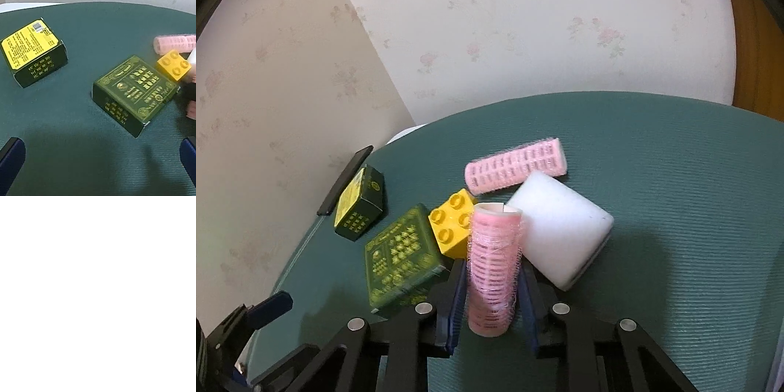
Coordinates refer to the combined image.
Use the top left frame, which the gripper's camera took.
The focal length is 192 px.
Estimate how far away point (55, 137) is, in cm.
17.9
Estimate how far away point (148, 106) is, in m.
0.171
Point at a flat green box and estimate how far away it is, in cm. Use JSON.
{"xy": [135, 93], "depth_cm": 17.6}
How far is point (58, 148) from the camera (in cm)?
17.2
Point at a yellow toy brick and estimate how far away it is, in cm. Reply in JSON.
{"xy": [174, 65], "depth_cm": 20.0}
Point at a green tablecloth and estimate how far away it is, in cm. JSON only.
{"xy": [72, 175], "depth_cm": 15.7}
